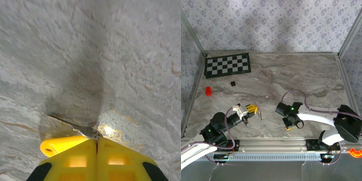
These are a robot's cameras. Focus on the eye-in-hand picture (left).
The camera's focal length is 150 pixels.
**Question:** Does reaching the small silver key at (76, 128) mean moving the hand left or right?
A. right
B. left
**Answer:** B.

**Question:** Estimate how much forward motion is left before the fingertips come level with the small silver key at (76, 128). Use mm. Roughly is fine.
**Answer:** 19mm

